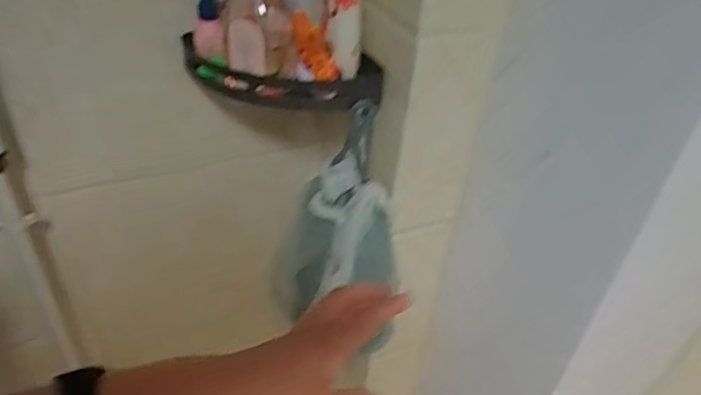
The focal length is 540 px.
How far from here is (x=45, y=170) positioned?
789mm

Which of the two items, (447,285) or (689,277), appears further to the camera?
(447,285)

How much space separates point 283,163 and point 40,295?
1.526ft

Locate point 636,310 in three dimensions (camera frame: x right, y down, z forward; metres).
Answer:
(0.331, 0.130, 0.626)

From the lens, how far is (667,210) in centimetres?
51.8

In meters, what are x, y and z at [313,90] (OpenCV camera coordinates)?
(-0.047, -0.135, 0.685)

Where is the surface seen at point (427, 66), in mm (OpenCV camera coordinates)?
(88, -149, 618)

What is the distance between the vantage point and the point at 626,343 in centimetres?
67.3

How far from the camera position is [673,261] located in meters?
0.582

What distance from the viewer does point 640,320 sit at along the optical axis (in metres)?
0.647

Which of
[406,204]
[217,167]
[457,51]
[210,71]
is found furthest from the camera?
[217,167]

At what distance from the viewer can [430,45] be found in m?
0.600

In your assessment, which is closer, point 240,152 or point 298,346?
point 298,346

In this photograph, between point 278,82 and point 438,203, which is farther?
point 438,203

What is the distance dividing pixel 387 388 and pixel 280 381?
0.727 meters

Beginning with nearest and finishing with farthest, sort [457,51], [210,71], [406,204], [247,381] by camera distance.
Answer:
[247,381] < [457,51] < [210,71] < [406,204]

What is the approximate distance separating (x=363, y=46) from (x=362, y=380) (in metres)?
0.612

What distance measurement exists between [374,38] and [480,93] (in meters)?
0.145

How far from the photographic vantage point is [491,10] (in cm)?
58.8

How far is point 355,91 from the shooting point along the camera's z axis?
0.683 metres

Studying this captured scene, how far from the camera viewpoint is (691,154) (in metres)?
0.478

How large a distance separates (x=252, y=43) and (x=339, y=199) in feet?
0.725

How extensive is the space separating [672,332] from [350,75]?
0.526 metres
